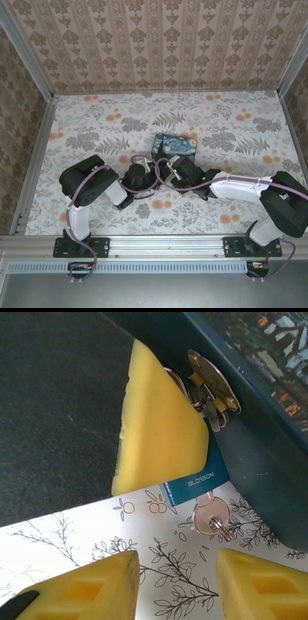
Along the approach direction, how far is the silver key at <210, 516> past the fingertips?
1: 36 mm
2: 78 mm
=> 1
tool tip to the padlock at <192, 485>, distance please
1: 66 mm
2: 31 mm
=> 2
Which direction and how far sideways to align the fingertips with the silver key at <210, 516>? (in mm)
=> 17 mm to the right
